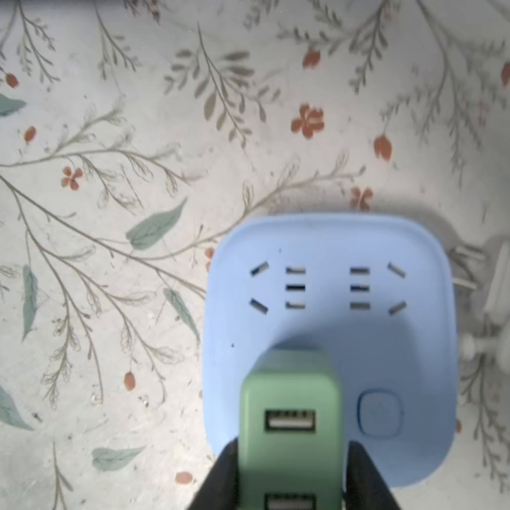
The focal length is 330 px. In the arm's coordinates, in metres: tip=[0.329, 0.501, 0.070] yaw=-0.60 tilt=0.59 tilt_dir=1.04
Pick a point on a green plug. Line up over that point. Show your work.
Green plug: at (289, 388)
Where the gripper would land: (291, 460)
Error right in the picture ≈ 0.001 m
Error up in the picture ≈ 0.022 m
Picture right, in the arm's axes = (cos(yaw), sin(yaw)) = (cos(-0.60), sin(-0.60)) = (0.825, -0.565)
Picture up, in the arm's axes = (-sin(yaw), cos(yaw)) = (0.565, 0.825)
Move = error right × picture right + error up × picture up = 0.001 × (0.825, -0.565) + 0.022 × (0.565, 0.825) = (0.013, 0.018) m
New position = tip + move = (0.329, 0.501) + (0.013, 0.018) = (0.342, 0.519) m
Length of the move = √(0.013² + 0.018²) = 0.022 m
Lined up before the move (within 0.02 m)? 0.022 ≥ 0.02, so no
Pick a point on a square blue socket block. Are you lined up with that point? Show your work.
Square blue socket block: at (330, 323)
Where the gripper would land: (291, 460)
Error right in the picture ≈ 0.014 m
Error up in the picture ≈ 0.036 m
Picture right, in the arm's axes = (cos(yaw), sin(yaw)) = (cos(-0.60), sin(-0.60)) = (0.825, -0.565)
Picture up, in the arm's axes = (-sin(yaw), cos(yaw)) = (0.565, 0.825)
Move = error right × picture right + error up × picture up = 0.014 × (0.825, -0.565) + 0.036 × (0.565, 0.825) = (0.032, 0.022) m
New position = tip + move = (0.329, 0.501) + (0.032, 0.022) = (0.361, 0.523) m
Length of the move = √(0.032² + 0.022²) = 0.039 m
Lined up (within 0.02 m)? 0.039 ≥ 0.02, so no
